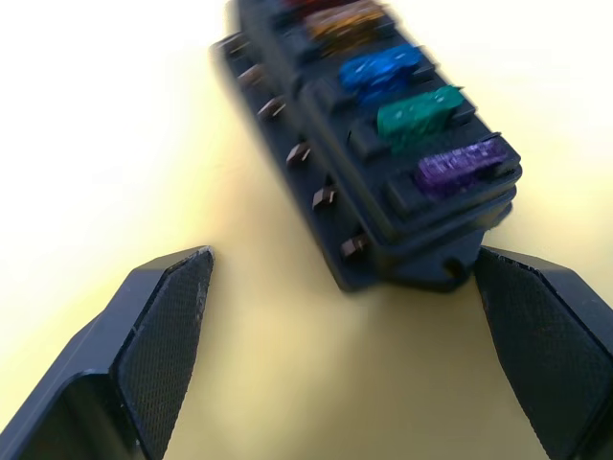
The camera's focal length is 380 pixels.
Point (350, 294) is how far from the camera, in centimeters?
10.1 centimeters
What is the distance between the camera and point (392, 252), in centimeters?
8.2 centimeters
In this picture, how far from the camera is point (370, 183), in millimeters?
84 millimeters
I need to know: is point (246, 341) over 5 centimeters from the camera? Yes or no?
yes
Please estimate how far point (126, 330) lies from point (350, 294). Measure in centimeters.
5.8 centimeters
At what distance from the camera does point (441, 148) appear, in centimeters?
8.8 centimeters
